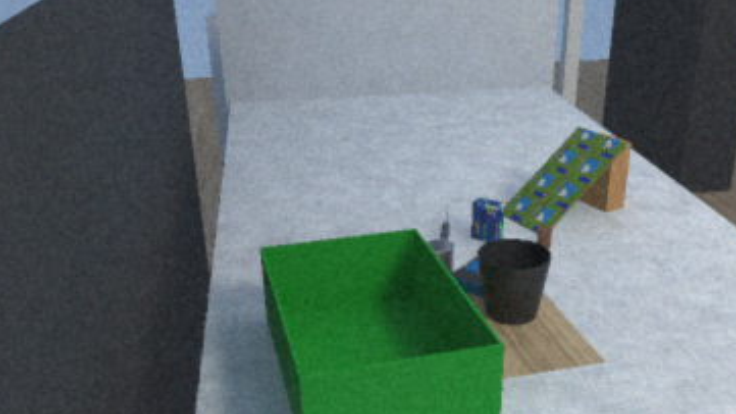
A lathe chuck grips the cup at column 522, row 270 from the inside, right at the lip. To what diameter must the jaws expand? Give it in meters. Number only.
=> 0.09
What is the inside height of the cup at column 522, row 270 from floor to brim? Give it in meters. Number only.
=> 0.08
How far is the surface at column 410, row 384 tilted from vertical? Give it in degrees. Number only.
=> 0
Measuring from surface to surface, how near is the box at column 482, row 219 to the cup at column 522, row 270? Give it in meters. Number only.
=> 0.17
